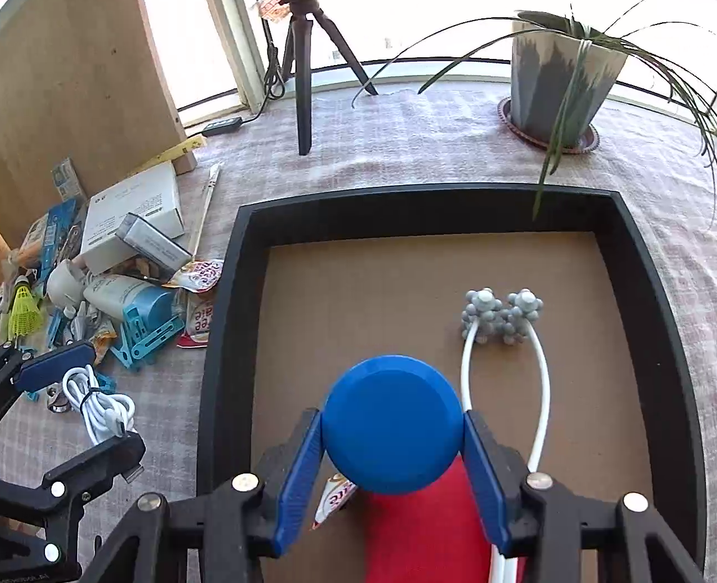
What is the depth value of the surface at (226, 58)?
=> The depth is 36.8 centimeters.
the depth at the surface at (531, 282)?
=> Around 24.0 centimeters.
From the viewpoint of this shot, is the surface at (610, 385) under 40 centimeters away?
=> Yes
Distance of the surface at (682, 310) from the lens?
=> Looks like 20.5 centimeters.
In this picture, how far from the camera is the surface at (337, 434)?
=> The camera is 10.0 centimeters from the surface at (337, 434).
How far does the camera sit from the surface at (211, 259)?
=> Estimated at 30.1 centimeters.
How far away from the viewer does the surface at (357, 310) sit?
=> 24.9 centimeters, roughly.
